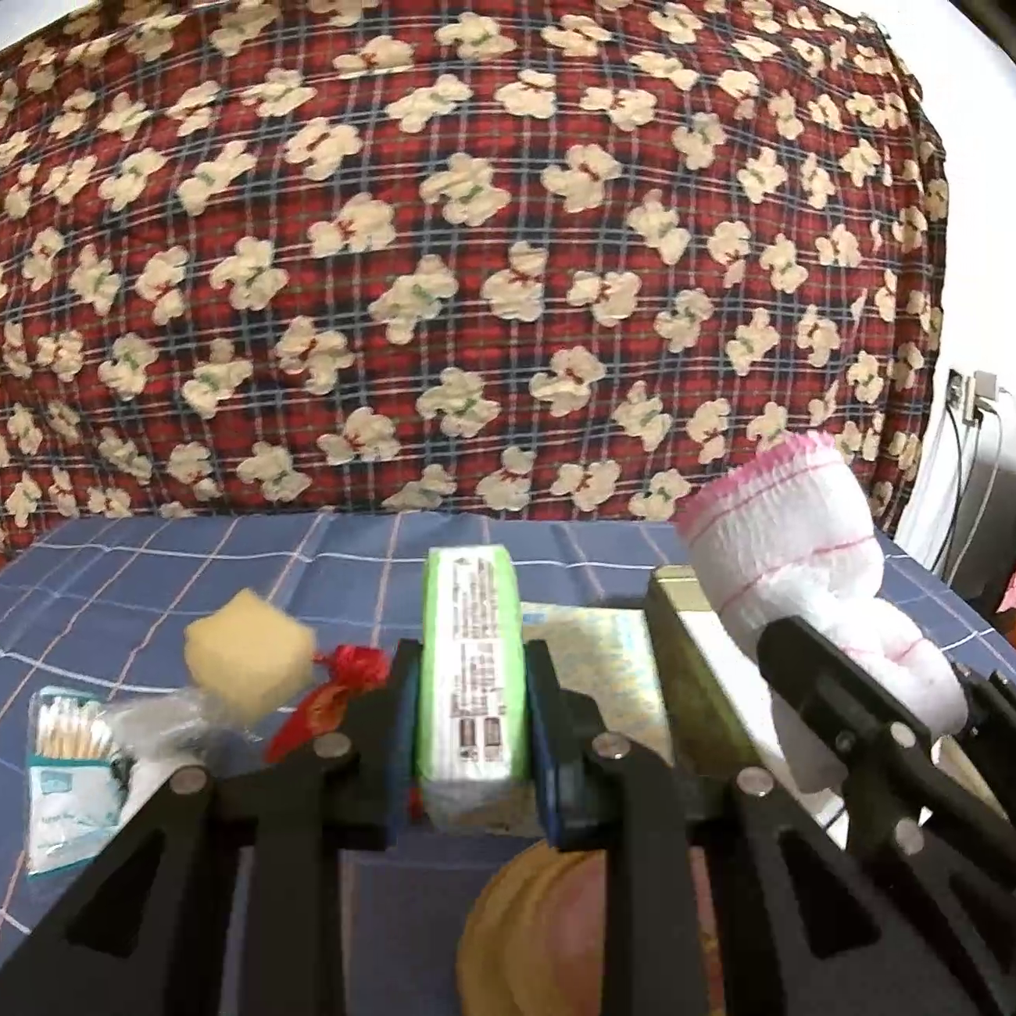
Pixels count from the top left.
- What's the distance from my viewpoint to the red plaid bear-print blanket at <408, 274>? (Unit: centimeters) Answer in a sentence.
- Measured from the camera, the red plaid bear-print blanket at <408, 274> is 37.6 centimeters away.
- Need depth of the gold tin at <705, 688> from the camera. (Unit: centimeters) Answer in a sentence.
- The gold tin at <705, 688> is at a depth of 22.4 centimeters.
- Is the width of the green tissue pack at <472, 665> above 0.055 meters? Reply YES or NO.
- NO
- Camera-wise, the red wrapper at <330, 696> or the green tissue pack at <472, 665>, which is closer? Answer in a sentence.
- Between the red wrapper at <330, 696> and the green tissue pack at <472, 665>, the lens is nearest to the green tissue pack.
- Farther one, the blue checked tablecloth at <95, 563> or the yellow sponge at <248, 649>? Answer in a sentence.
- Between the blue checked tablecloth at <95, 563> and the yellow sponge at <248, 649>, the more distant from the lens is the blue checked tablecloth.
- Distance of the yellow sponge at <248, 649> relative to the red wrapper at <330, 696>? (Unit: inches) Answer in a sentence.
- Going straight from the red wrapper at <330, 696> to the yellow sponge at <248, 649> covers 2.3 inches.
